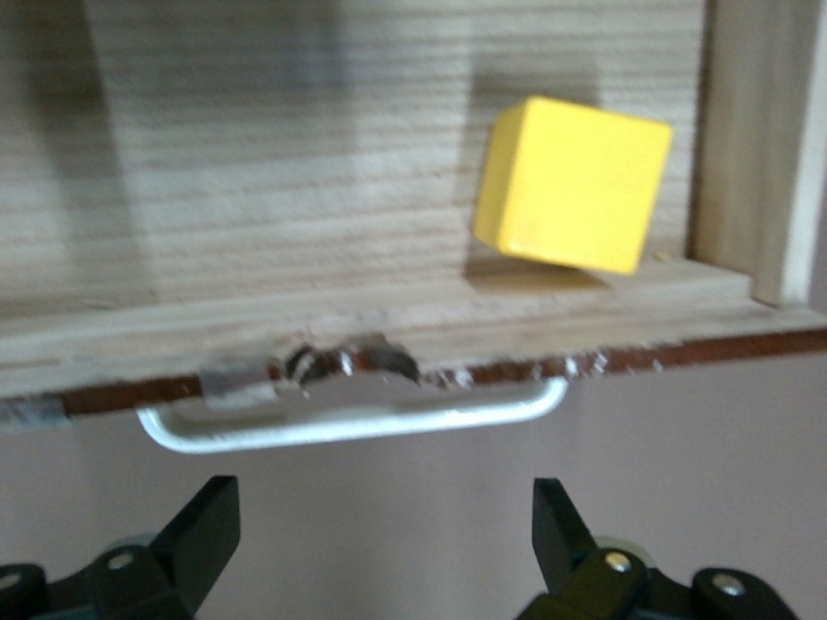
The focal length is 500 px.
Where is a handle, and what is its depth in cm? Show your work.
Position in the image: (514, 403)
Opposite edges: (146, 432), (559, 403)
Size in the image = √((559 − 146)² + (432 − 403)²) = 414 px
Physical size ≈ 16.2 cm
Depth = focal length × physical size / size in the image = 500 × 16.2 / 414 = 19.6 cm
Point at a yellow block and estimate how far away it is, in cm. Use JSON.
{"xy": [573, 171], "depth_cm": 16.0}
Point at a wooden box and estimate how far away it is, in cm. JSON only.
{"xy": [239, 180], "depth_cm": 19.8}
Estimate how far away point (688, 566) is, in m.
0.404
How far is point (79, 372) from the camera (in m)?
0.158
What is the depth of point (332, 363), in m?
0.166
